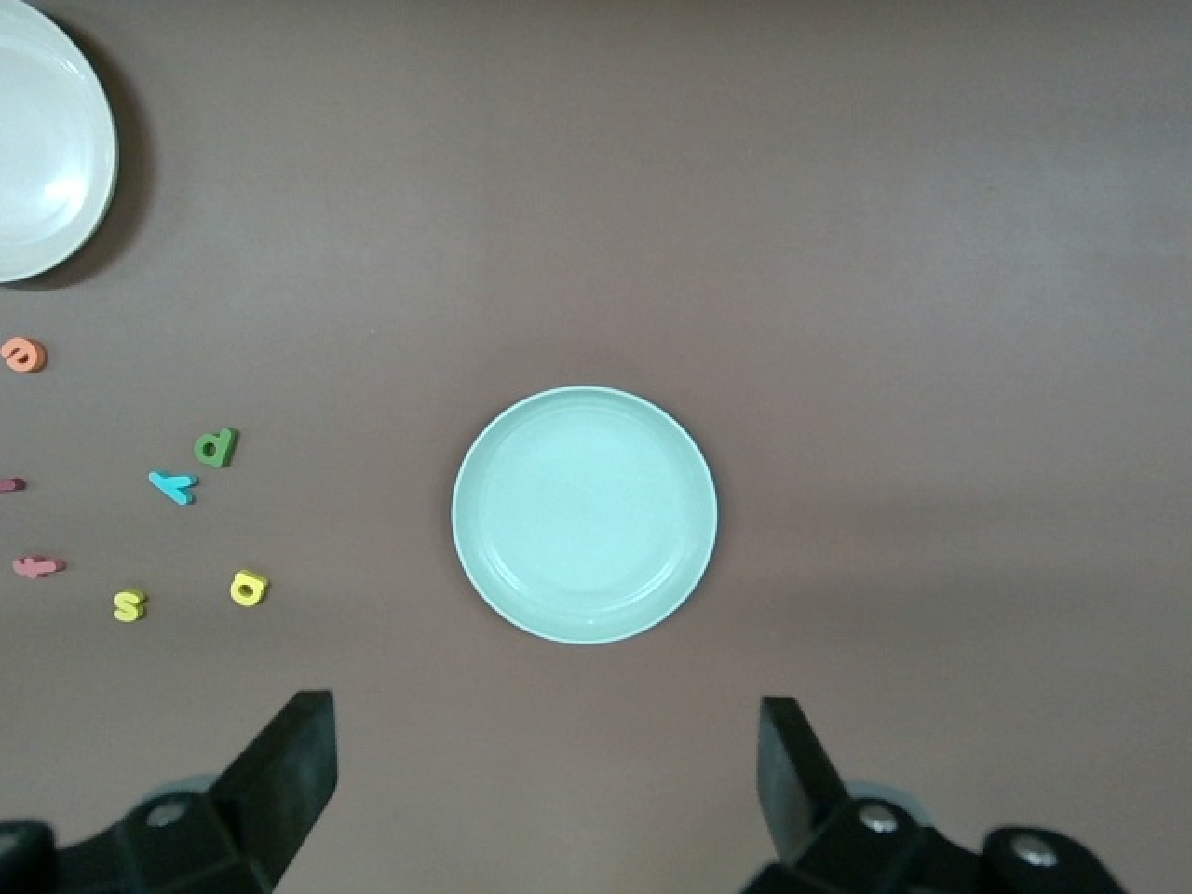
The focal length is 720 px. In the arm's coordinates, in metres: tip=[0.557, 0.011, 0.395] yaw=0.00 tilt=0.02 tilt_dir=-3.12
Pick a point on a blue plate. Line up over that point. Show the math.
Blue plate: pixel (585, 492)
Where the gripper would land: (590, 468)
Gap right in the image ≈ -0.004 m
Gap up in the image ≈ -0.019 m
Image right, in the arm's axes = (cos(yaw), sin(yaw)) = (cos(0.00), sin(0.00)) = (1.000, 0.000)
Image up, in the arm's axes = (-sin(yaw), cos(yaw)) = (0.000, 1.000)
Move = gap right × image right + gap up × image up = -0.004 × (1.000, 0.000) + (-0.019) × (0.000, 1.000) = (-0.004, -0.019) m
Target = tip + move = (0.557, 0.011) + (-0.004, -0.019) = (0.553, -0.008) m
Distance to move = √((-0.004)² + (-0.019)²) = 0.019 m
Lined up to begin with (within 0.02 m)? 0.019 < 0.02, so yes
